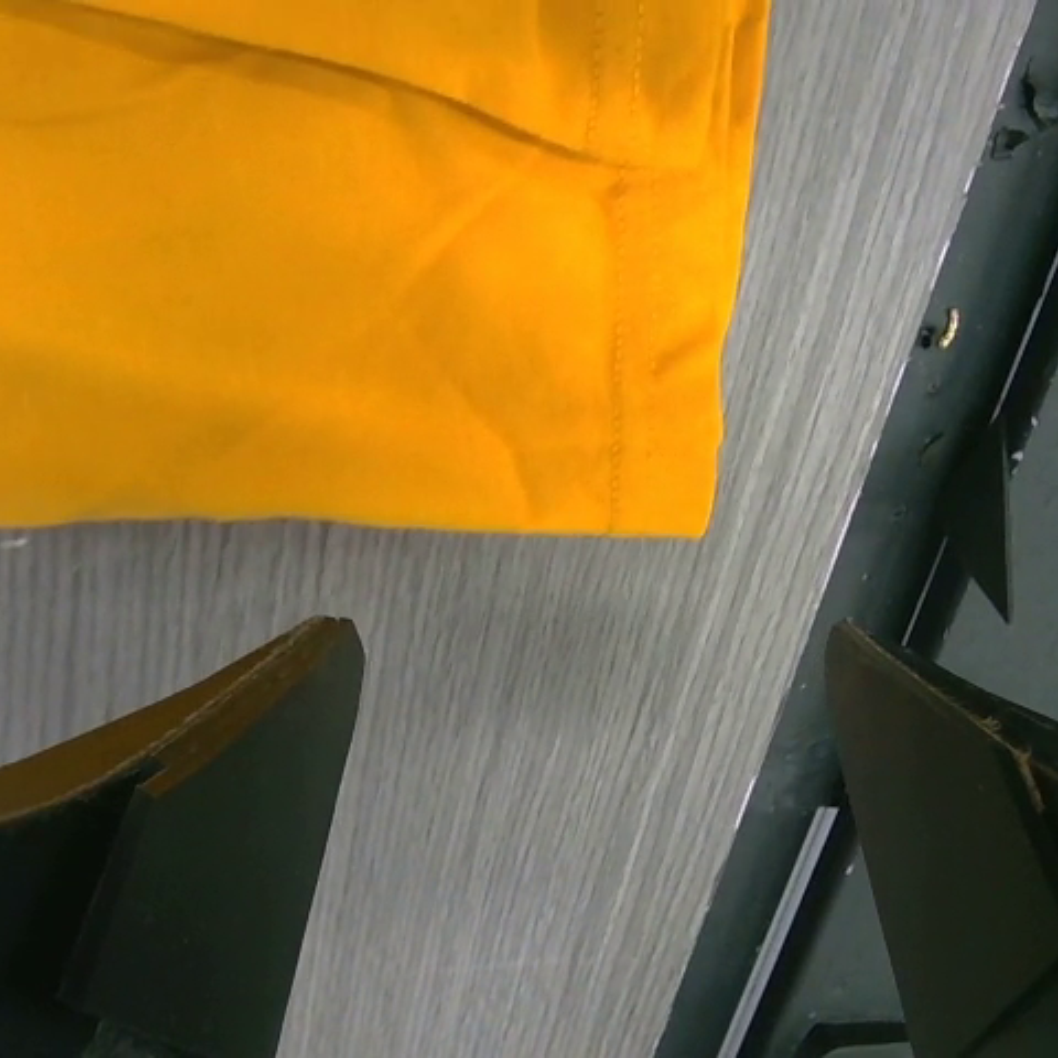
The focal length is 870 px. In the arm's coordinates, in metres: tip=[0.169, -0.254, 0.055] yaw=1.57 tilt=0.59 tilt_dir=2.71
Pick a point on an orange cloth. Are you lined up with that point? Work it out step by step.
Orange cloth: pixel (384, 263)
Where the gripper would land: (537, 549)
Gap right in the image ~ -0.027 m
Gap up in the image ~ 0.061 m
Image right, in the arm's axes = (cos(yaw), sin(yaw)) = (cos(1.57), sin(1.57)) = (0.001, 1.000)
Image up, in the arm's axes = (-sin(yaw), cos(yaw)) = (-1.000, 0.001)
Move = gap right * image right + gap up * image up = -0.027 * (0.001, 1.000) + 0.061 * (-1.000, 0.001) = (-0.061, -0.027) m
New position = tip + move = (0.169, -0.254) + (-0.061, -0.027) = (0.108, -0.281) m
Distance to move = sqrt((-0.061)**2 + (-0.027)**2) = 0.067 m
Lined up (within 0.02 m)? 0.067 >= 0.02, so no
